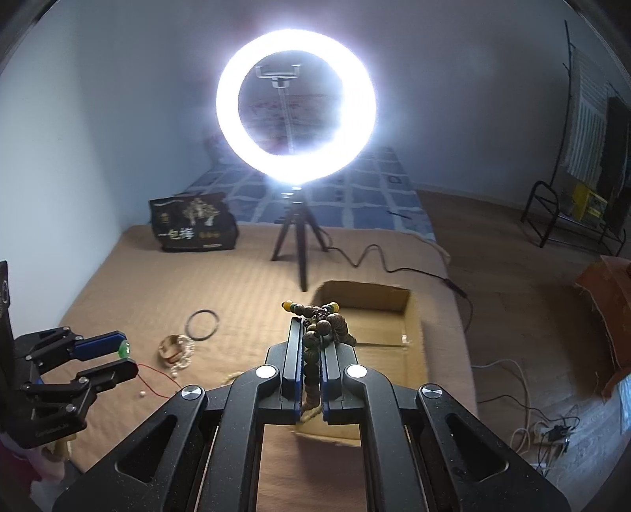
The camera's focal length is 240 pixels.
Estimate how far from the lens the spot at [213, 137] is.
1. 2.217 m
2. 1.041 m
2. 1.041 m
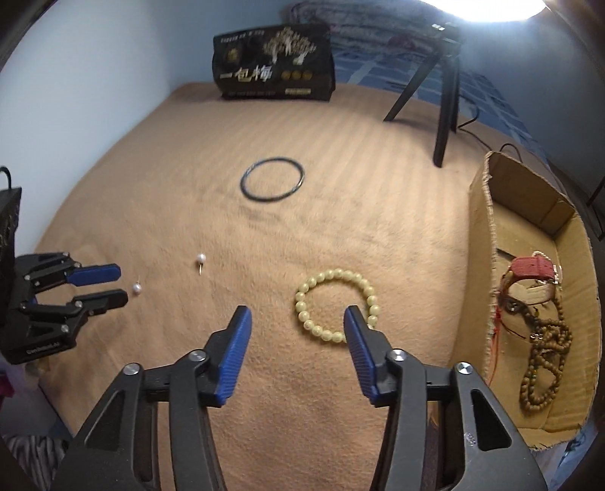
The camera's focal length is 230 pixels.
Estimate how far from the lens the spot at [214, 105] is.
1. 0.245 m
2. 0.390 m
2. 0.390 m
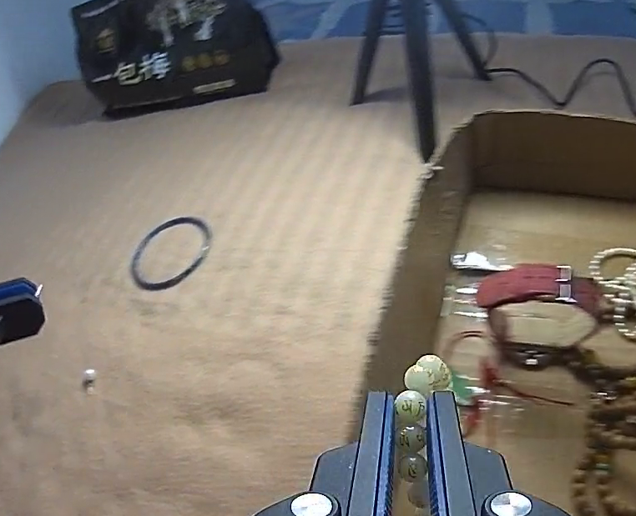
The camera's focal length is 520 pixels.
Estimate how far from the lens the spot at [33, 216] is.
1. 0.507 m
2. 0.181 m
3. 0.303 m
1. 0.507 m
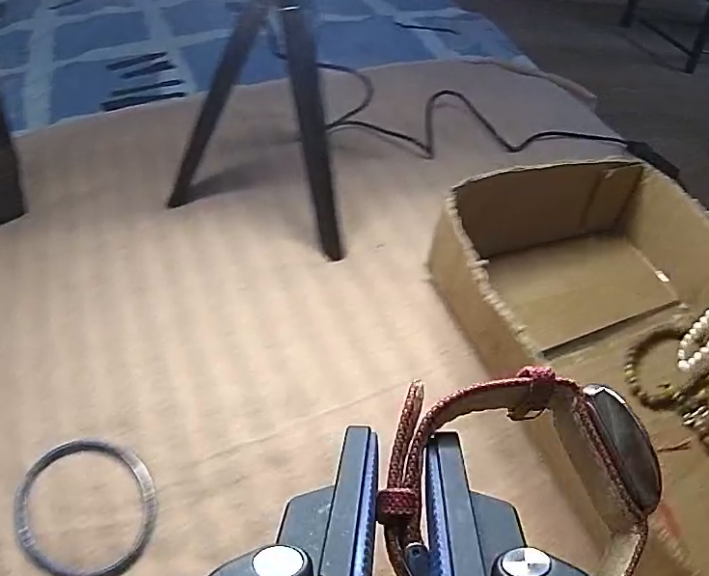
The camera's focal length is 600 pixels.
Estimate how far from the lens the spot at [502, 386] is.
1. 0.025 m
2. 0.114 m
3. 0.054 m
2. 0.114 m
